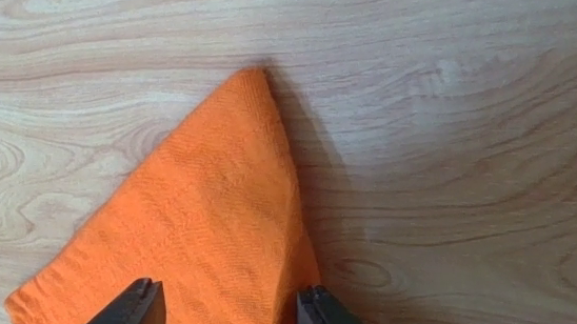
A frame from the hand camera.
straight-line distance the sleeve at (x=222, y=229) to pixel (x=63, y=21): 3 in.
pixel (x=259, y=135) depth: 6 in.
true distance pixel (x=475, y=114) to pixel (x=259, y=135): 2 in.
